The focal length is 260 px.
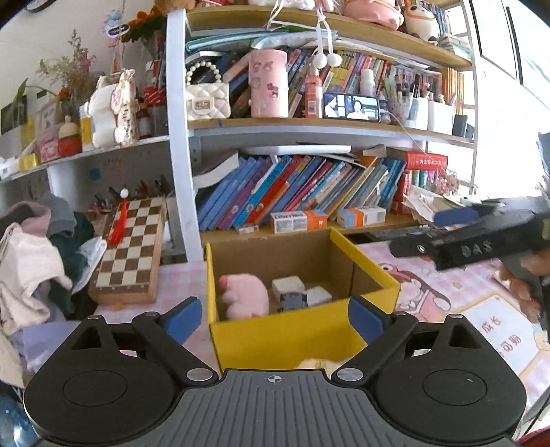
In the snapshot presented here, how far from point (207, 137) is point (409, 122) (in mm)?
605

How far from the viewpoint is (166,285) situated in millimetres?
508

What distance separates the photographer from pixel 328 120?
0.565 m

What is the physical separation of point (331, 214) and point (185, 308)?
2.105 ft

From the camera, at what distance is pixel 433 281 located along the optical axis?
48.9 cm

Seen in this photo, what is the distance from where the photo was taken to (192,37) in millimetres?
500

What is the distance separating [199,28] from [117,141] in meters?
0.381

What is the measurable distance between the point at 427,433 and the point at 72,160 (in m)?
0.920

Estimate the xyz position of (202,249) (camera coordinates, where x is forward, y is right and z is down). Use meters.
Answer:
(0.618, -0.180, 0.031)

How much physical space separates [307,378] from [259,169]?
24.49 inches

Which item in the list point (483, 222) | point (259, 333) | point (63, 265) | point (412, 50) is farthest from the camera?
point (412, 50)

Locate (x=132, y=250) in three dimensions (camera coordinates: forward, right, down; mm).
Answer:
(476, -298, 28)

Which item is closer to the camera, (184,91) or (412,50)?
(184,91)

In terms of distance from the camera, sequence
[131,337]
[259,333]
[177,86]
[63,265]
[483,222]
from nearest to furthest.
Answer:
1. [131,337]
2. [483,222]
3. [259,333]
4. [63,265]
5. [177,86]

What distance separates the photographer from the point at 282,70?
1.556 ft

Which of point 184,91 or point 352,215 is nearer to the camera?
point 184,91

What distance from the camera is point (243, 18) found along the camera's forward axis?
45.3 centimetres

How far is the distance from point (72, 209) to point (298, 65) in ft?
2.542

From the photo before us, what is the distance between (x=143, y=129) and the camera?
1.750 feet

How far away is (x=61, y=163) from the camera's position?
1.736ft

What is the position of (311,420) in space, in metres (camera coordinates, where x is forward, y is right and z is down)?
(0.045, 0.008, 0.039)

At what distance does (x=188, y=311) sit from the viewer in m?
0.116

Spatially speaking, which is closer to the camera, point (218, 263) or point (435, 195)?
point (218, 263)
